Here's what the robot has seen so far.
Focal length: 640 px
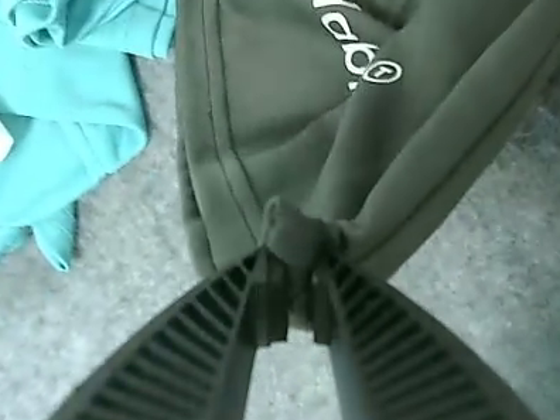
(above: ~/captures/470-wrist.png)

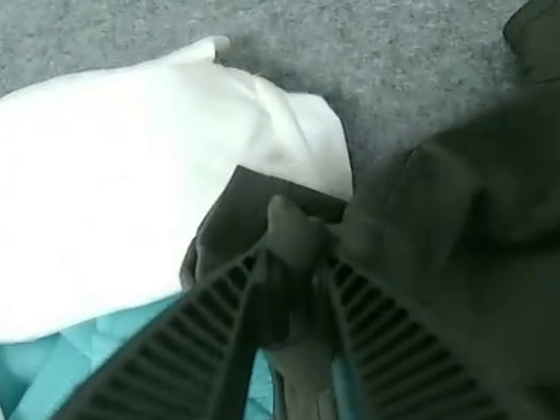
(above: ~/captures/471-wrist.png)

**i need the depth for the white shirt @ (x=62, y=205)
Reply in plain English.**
The camera sees the white shirt @ (x=62, y=205) at a depth of 21.6 cm.

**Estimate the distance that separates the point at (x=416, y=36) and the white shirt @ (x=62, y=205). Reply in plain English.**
Going straight from the point at (x=416, y=36) to the white shirt @ (x=62, y=205) covers 15.6 cm.

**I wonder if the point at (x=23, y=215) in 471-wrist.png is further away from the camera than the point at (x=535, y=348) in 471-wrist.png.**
yes

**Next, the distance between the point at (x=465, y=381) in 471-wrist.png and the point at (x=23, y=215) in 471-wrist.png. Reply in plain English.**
A string stretched from the point at (x=465, y=381) in 471-wrist.png to the point at (x=23, y=215) in 471-wrist.png would measure 17.1 cm.

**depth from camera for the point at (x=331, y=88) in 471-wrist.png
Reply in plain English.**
The distance between the lens and the point at (x=331, y=88) in 471-wrist.png is 26.7 cm.

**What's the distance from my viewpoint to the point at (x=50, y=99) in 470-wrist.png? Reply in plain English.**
From where the picture was taken, the point at (x=50, y=99) in 470-wrist.png is about 27.8 cm away.

